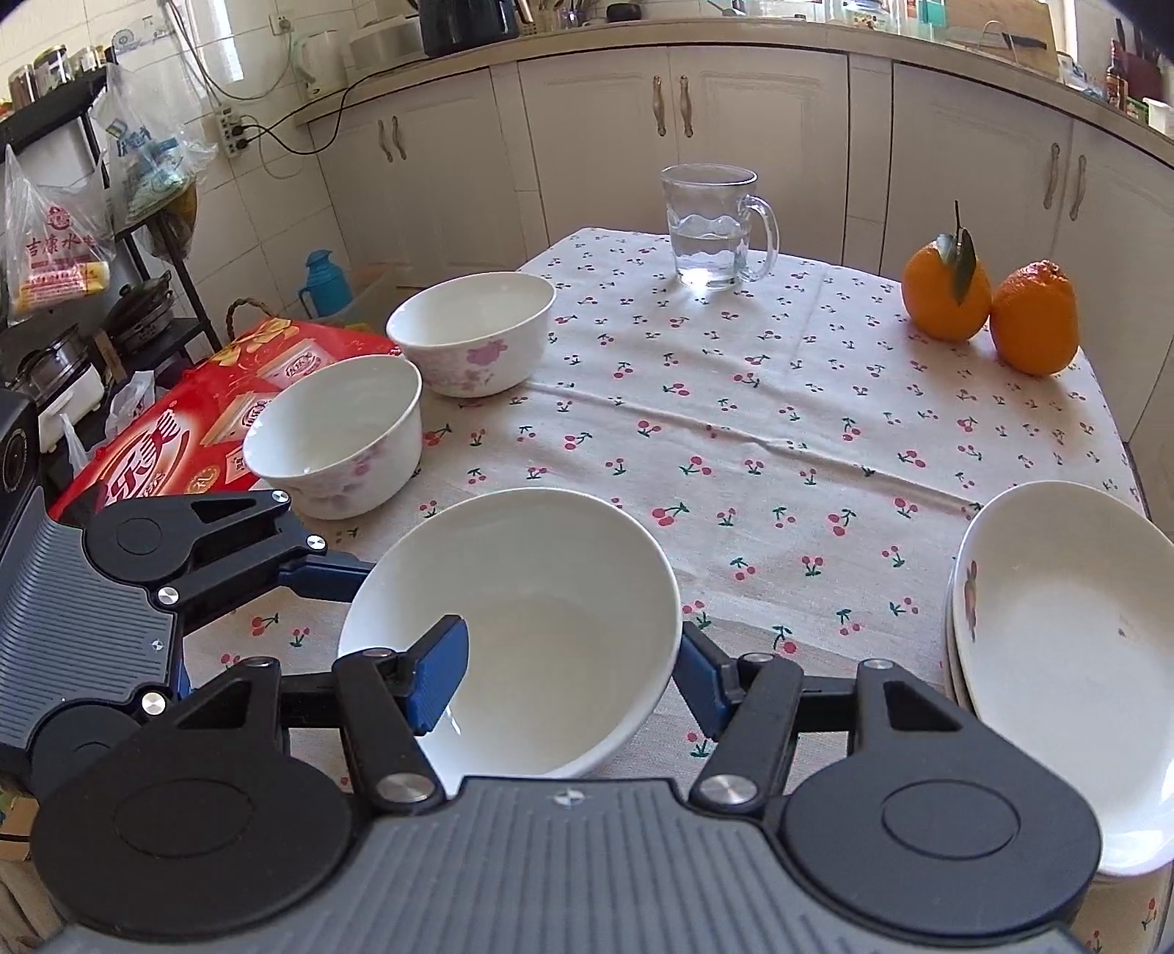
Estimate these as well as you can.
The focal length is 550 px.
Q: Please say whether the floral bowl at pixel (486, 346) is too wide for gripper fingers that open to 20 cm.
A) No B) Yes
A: A) No
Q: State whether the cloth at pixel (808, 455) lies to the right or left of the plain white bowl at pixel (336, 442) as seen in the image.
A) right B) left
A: A) right
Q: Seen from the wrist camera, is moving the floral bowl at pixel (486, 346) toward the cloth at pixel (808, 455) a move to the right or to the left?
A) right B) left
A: A) right
